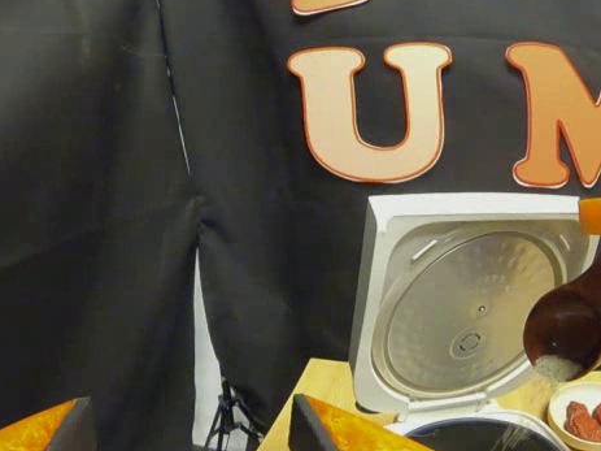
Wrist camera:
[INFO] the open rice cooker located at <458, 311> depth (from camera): 15 in
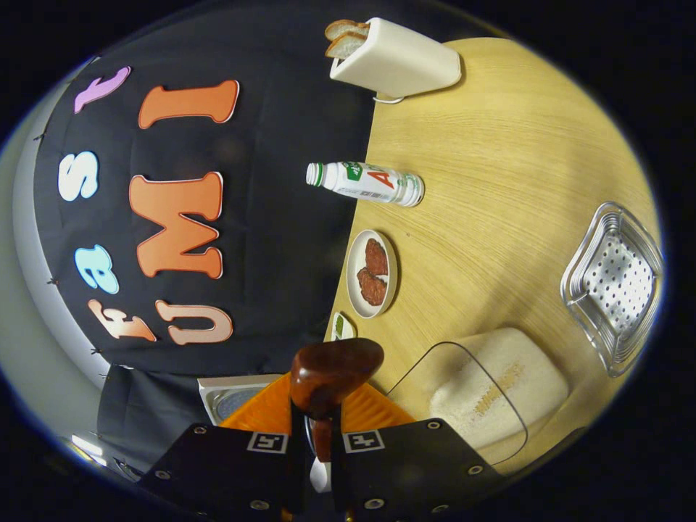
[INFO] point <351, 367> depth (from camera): 3 in
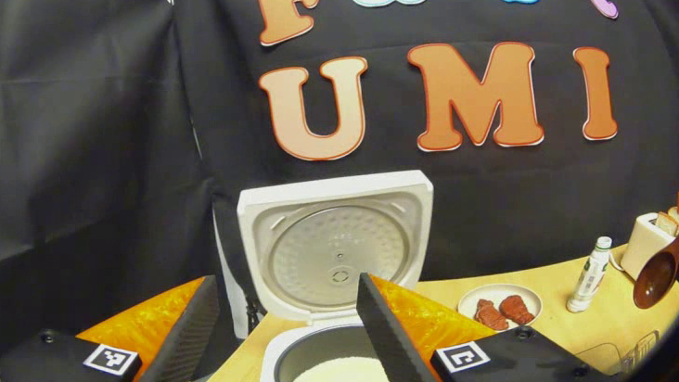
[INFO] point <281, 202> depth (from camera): 13 in
